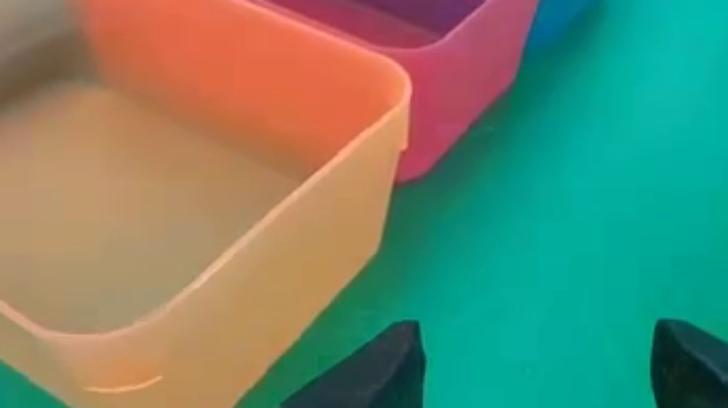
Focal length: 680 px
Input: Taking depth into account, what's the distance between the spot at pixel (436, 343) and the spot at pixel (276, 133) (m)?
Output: 0.104 m
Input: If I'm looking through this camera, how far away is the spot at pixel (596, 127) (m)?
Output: 0.310 m
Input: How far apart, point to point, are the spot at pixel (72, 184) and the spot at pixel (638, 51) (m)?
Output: 0.282 m
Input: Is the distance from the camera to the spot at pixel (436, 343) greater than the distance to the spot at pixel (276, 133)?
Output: no
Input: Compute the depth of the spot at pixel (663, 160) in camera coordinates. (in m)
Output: 0.291 m
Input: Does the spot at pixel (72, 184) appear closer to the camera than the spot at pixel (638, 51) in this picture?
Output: yes
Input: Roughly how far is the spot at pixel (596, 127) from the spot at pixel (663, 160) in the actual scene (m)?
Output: 0.036 m
